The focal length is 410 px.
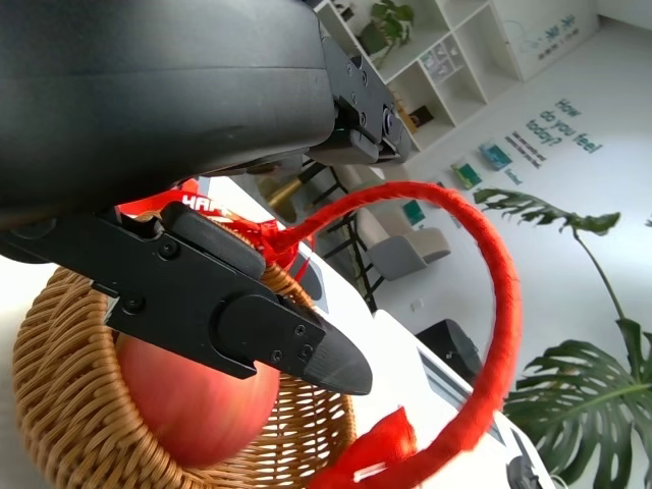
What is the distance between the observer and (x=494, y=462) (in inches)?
30.16

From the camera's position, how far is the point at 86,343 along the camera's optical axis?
0.157 metres

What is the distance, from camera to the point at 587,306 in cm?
241.5

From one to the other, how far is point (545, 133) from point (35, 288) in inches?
146.12

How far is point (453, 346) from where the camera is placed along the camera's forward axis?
2.135 m

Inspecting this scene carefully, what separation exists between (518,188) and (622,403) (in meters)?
2.230

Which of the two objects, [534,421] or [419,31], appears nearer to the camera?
[534,421]

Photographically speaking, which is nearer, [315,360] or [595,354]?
[315,360]

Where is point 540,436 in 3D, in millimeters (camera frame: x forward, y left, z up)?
(1190, -621, -572)

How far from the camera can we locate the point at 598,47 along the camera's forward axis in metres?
3.412

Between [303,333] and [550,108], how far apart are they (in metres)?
3.940

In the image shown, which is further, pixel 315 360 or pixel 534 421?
pixel 534 421

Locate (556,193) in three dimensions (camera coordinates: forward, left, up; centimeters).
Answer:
(293.4, -164.6, 37.7)

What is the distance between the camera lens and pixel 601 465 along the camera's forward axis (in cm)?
113.1

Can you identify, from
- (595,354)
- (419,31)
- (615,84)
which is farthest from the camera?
(419,31)

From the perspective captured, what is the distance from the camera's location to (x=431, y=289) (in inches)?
124.82

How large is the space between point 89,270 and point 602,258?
2.983 m

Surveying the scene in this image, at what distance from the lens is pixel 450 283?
10.147ft

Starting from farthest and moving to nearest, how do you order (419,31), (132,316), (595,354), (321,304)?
(419,31) → (595,354) → (321,304) → (132,316)

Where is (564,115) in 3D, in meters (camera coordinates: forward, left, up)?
(3.255, -1.897, 1.050)

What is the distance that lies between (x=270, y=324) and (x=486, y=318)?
291.1 centimetres

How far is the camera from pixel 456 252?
10.527 feet

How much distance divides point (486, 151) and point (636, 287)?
1.713 m
